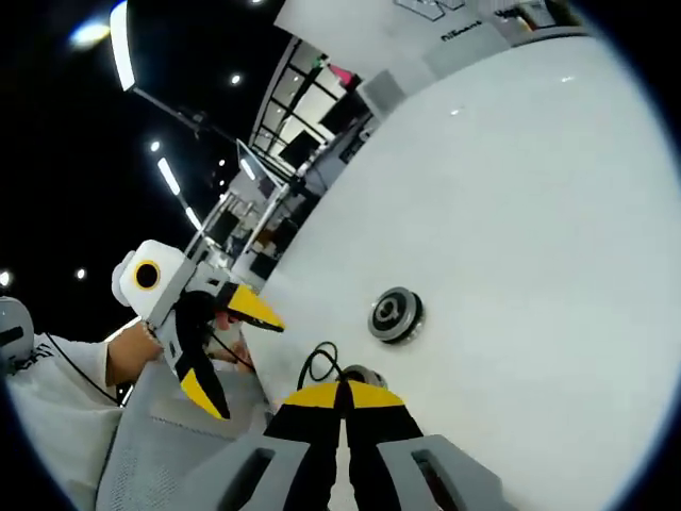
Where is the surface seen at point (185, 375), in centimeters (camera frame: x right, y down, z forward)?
(-12.8, 8.5, 13.4)

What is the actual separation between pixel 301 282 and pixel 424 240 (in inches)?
9.73

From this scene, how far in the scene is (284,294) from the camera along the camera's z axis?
0.430m

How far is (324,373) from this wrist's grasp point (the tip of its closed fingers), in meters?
0.090

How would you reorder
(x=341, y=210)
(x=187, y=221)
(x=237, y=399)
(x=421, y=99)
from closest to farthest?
(x=237, y=399) → (x=341, y=210) → (x=421, y=99) → (x=187, y=221)

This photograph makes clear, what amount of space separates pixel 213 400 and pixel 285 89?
4122 mm

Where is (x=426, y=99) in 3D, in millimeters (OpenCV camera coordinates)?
(283, -588, 567)

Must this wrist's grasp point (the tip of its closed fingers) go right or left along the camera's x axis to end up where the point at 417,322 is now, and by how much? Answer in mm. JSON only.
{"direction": "right", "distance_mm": 47}

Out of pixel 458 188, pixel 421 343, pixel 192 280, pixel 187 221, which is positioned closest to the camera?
pixel 421 343

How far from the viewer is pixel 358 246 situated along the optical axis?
12.06 inches

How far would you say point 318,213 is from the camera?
0.611 metres

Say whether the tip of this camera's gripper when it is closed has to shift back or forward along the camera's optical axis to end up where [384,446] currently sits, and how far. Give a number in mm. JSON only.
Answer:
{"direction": "back", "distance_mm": 75}

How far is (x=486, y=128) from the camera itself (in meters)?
0.219

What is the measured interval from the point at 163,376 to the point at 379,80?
1.875 m

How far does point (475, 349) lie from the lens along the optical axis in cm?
11.1

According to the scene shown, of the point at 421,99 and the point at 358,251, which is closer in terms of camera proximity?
the point at 358,251

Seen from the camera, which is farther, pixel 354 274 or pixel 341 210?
pixel 341 210

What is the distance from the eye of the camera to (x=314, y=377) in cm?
21.0

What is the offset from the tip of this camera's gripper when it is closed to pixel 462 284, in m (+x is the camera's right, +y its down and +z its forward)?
(0.081, -0.052, 0.020)

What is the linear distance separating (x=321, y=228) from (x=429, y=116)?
392mm

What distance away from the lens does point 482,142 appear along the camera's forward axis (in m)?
0.212

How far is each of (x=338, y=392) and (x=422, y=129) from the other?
51.3 centimetres

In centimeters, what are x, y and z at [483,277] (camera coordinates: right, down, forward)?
(9.7, 0.4, 13.4)

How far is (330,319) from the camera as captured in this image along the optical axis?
0.252 metres

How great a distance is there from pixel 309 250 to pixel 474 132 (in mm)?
385

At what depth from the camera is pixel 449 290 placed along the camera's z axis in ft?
0.499

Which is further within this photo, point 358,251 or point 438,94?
point 438,94
